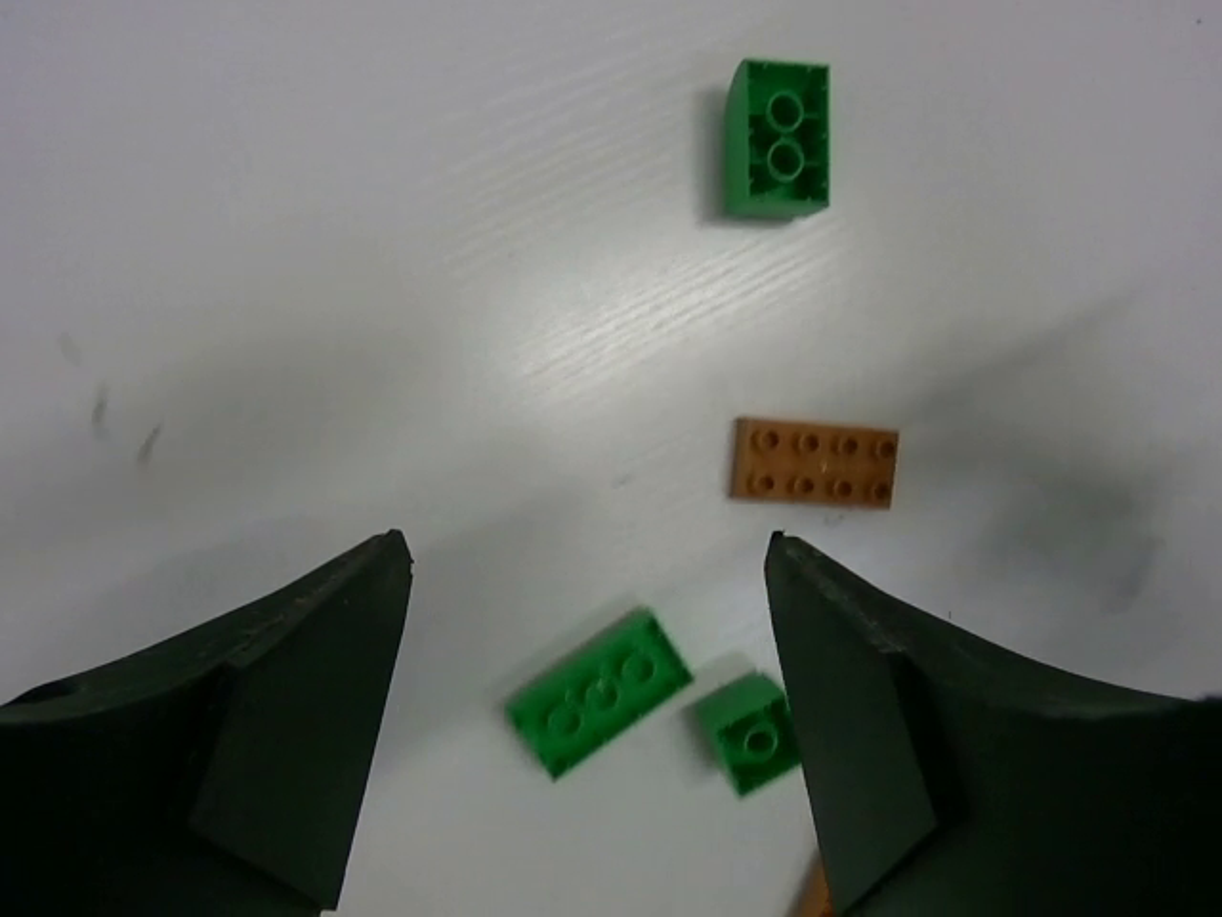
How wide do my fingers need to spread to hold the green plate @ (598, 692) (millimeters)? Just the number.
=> 35
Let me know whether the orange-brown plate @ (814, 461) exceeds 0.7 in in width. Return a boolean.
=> true
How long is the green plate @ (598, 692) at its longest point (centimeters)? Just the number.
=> 6.3
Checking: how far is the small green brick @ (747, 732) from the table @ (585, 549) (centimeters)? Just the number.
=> 8.9
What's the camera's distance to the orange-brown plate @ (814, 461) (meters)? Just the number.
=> 0.279
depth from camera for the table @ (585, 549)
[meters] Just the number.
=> 0.272
